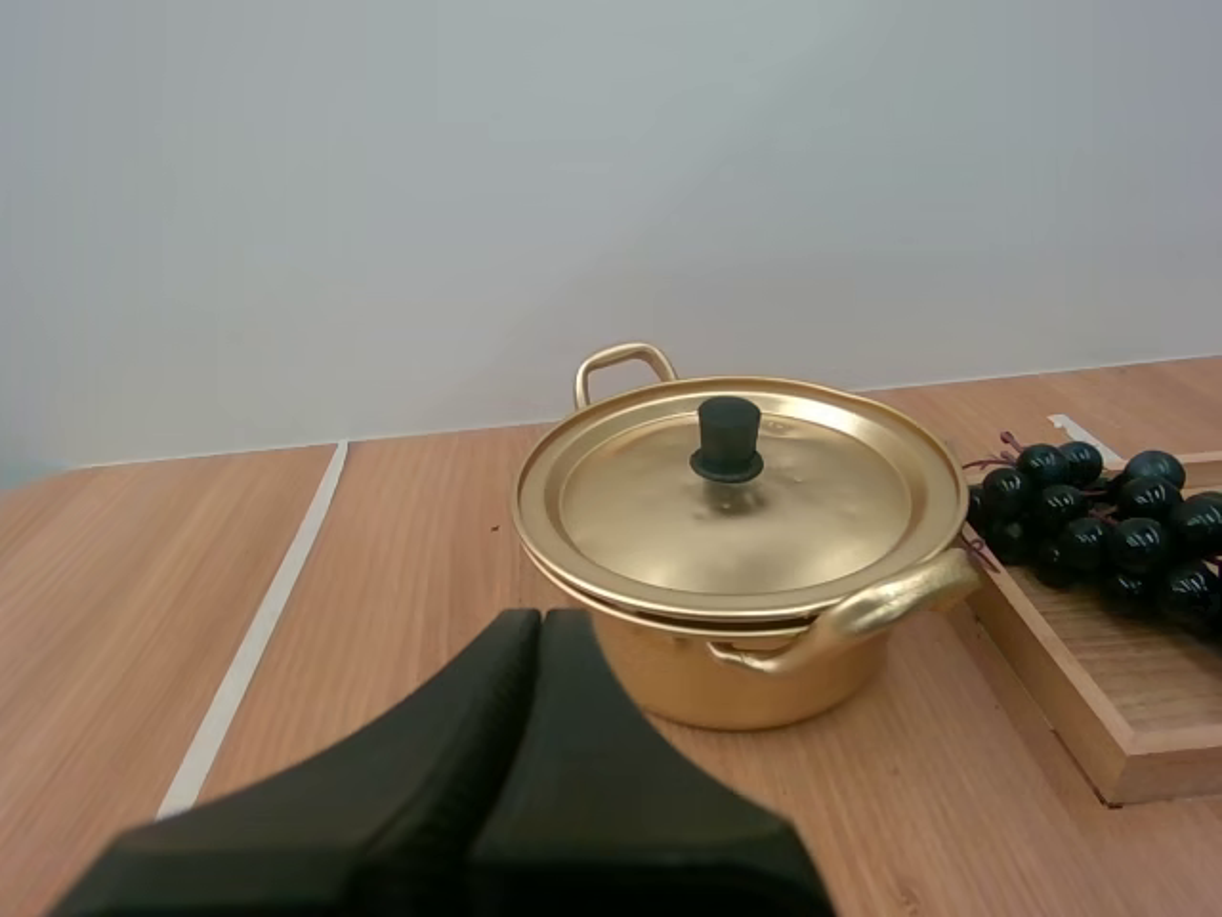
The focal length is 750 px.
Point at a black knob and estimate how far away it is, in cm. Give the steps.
Pixel: (728, 459)
Endpoints: (727, 396), (727, 482)
Apparent size = 482 - 396 = 86 px
Actual size ≈ 3.2 cm
Depth = focal length × actual size / apparent size = 750 × 3.2 / 86 = 27.9 cm
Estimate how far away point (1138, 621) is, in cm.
29.2
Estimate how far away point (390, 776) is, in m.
0.066
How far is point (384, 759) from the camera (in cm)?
7.0
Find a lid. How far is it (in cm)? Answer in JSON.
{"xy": [722, 497], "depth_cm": 26.9}
